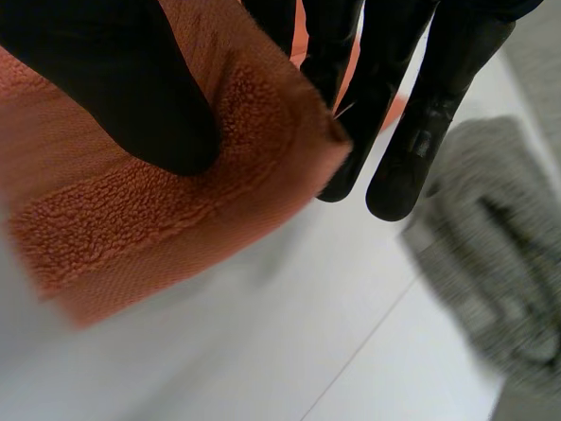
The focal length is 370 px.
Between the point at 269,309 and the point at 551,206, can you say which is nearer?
the point at 269,309

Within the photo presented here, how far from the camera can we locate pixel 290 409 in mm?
186

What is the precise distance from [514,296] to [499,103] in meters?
0.338

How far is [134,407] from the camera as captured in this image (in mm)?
145

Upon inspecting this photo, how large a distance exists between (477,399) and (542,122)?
48.0cm

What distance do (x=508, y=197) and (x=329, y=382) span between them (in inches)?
6.06

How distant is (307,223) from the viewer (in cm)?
22.6

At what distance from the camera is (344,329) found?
22.1 centimetres

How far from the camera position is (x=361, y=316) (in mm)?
232

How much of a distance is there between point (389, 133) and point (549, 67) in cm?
41.4

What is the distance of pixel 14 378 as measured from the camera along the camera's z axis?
0.126 metres

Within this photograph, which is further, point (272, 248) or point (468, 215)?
point (468, 215)

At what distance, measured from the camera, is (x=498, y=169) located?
23.7cm

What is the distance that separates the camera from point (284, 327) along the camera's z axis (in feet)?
0.644

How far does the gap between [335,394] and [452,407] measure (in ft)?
0.377

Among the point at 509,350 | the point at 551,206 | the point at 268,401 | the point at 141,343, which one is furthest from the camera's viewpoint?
the point at 509,350

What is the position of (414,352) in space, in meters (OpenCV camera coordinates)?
(0.091, 0.096, 0.253)

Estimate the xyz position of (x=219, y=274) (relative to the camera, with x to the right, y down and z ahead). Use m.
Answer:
(-0.030, 0.031, 0.182)

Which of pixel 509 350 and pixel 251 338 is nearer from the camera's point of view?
pixel 251 338

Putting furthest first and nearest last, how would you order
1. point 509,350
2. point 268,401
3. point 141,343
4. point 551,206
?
point 509,350, point 551,206, point 268,401, point 141,343

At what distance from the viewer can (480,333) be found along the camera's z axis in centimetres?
28.0

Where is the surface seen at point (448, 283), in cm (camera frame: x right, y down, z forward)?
(12.1, 5.2, 26.8)

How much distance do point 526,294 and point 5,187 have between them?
301 millimetres
